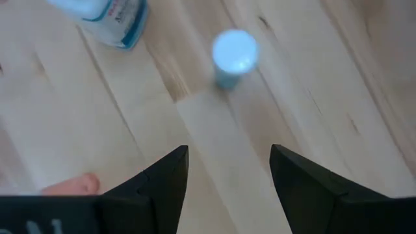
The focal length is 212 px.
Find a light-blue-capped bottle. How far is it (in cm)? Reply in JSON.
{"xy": [234, 55], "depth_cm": 12.1}
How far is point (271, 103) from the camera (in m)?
0.18
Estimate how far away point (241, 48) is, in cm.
12.1
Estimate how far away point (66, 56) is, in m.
0.18
